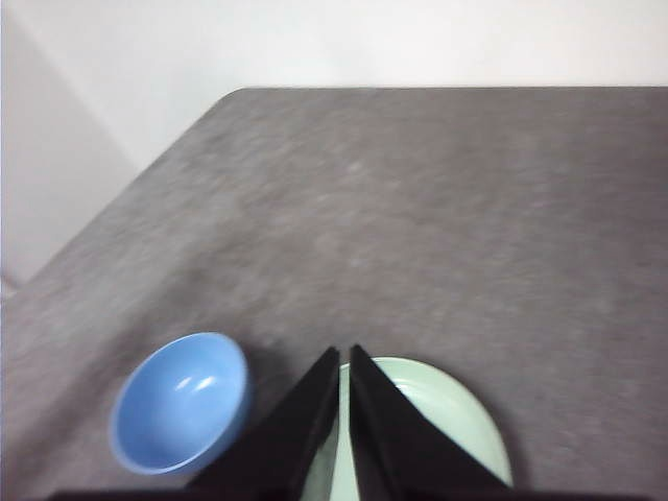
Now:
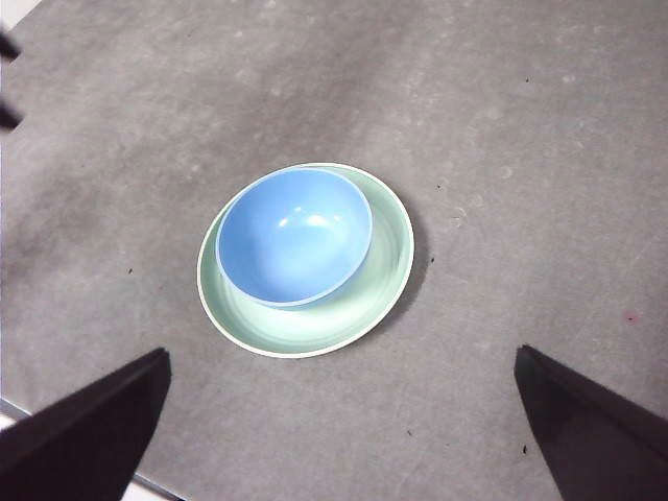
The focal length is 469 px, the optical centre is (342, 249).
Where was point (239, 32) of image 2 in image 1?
[322, 197]
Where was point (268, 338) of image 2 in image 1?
out of view
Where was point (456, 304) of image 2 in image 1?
out of view
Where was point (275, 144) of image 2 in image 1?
[350, 323]
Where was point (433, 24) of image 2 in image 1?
[526, 192]
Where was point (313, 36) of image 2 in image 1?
[396, 201]
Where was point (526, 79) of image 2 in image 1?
[641, 263]
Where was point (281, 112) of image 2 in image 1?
[359, 285]
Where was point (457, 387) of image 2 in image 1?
out of view
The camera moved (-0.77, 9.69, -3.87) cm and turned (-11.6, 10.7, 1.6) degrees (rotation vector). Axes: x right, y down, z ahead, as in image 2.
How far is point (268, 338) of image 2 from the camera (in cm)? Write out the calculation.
In image 1: out of view, so can't triangulate
Depth by eye ≈ 41.4 cm
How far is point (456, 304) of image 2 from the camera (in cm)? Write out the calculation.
In image 1: out of view, so can't triangulate
Depth by eye ≈ 39.9 cm
